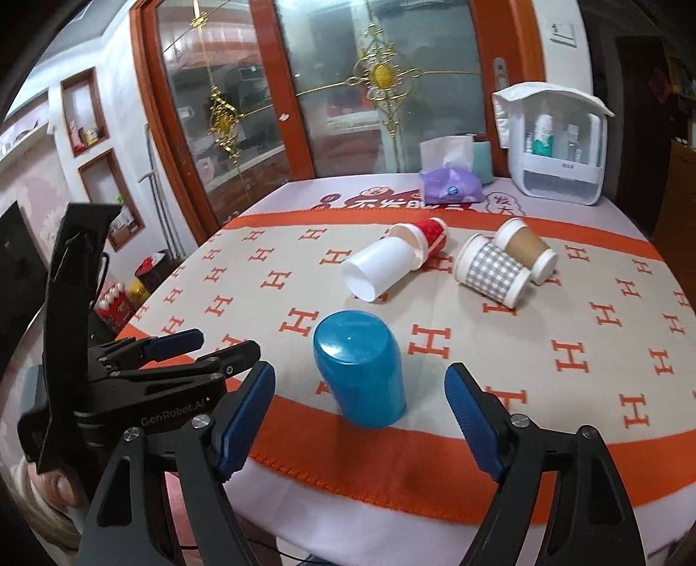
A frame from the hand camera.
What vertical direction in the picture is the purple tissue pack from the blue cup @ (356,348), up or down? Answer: up
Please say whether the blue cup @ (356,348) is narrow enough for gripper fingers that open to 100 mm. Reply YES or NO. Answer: YES.
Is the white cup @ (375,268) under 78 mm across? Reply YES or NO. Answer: YES.
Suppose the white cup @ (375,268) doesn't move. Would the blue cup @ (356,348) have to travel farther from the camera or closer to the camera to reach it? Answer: farther
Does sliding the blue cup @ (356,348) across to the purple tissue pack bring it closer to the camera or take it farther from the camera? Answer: farther
